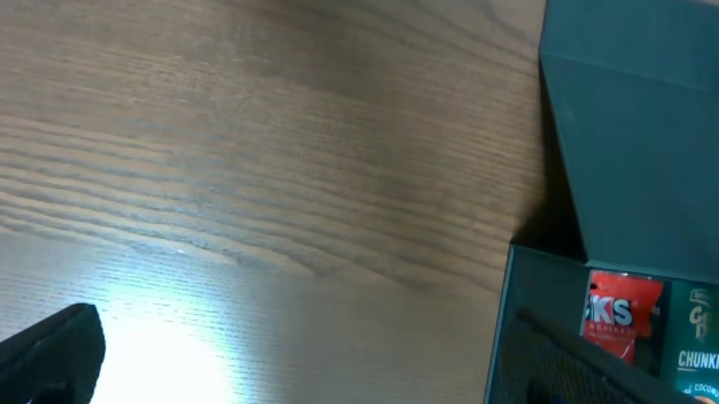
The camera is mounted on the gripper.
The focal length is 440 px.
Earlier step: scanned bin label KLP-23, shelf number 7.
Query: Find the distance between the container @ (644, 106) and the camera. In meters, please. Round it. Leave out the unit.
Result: 0.37
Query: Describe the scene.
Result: An open dark green box holding a red packet and a green package sits at the right of a brown wood-grain surface. Dark gripper fingers show at the bottom left and bottom right. A bright patch of light reflects off the surface at the lower left.
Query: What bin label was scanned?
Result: The scanned bin label was KLP-23.
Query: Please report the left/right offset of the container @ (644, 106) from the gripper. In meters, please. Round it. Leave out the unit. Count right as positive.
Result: 0.30
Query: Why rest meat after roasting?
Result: Resting helps the meat keep more of its juices when it is cut.
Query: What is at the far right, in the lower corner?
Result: It is a dark green package with light printed lettering.
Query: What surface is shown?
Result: It is a brown surface with a visible wood grain.
